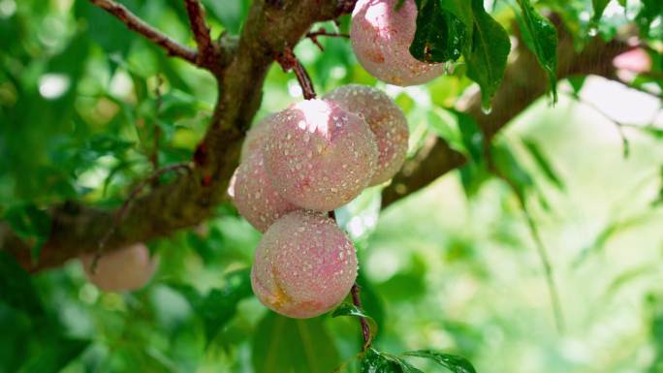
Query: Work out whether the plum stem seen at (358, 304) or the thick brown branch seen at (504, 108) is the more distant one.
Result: the thick brown branch
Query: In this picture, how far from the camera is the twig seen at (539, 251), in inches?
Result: 29.4 inches
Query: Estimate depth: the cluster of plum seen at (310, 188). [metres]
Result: 0.498 metres
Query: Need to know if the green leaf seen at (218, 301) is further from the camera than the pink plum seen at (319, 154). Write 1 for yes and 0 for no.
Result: 1
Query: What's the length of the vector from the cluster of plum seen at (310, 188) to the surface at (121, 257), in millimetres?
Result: 294 millimetres
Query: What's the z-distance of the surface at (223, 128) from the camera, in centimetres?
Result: 61.1 centimetres
